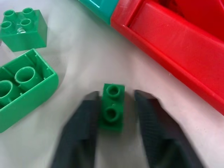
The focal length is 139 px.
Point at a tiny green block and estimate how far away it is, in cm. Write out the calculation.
Location: (112, 106)
Endpoints: (110, 130), (115, 84)
Apparent size = sqrt((115 - 110)^2 + (130 - 84)^2) = 46 px
Real size ≈ 3.1 cm
Distance from the camera = focal length * real size / apparent size = 139 * 3.1 / 46 = 9.4 cm
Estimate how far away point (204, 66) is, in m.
0.075
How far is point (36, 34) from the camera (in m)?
0.116
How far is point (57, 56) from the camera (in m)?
0.126
